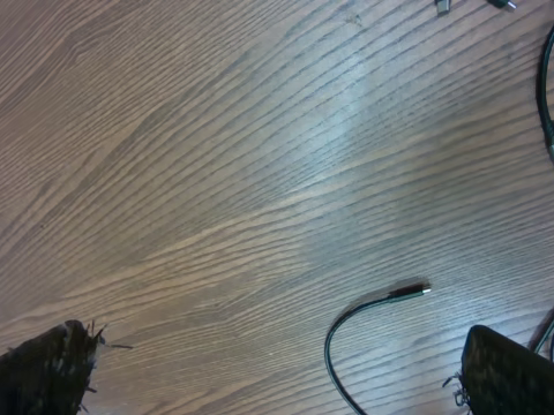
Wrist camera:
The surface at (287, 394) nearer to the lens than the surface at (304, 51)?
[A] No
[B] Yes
A

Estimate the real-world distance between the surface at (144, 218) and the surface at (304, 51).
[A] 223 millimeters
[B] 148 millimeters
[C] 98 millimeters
A

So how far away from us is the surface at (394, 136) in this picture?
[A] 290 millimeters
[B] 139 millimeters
A

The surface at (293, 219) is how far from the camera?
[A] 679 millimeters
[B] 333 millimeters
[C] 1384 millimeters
B

